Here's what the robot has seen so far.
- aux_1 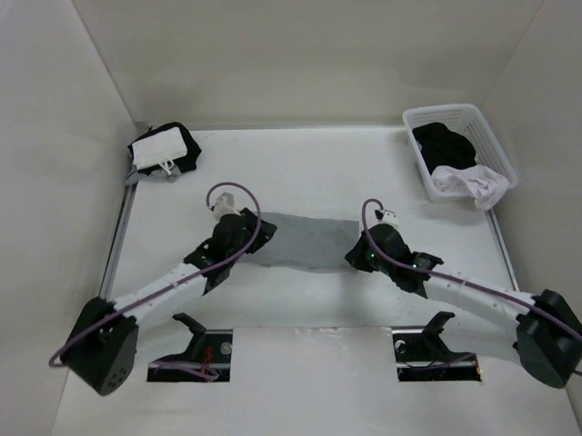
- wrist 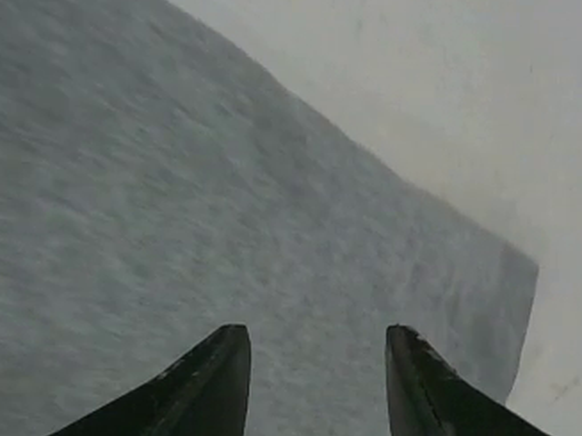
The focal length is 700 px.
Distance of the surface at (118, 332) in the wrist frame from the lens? 23.9 cm
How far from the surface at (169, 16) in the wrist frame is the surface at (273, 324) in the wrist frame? 12.5 cm
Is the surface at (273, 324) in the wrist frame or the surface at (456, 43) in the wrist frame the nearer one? the surface at (273, 324) in the wrist frame
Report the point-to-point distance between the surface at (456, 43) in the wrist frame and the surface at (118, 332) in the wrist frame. 24.3 cm
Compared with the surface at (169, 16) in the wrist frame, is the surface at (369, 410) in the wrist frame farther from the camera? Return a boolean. true
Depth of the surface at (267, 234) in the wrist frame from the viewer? 28.4 cm
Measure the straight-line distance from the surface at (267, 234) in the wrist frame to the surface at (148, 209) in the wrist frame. 5.5 cm
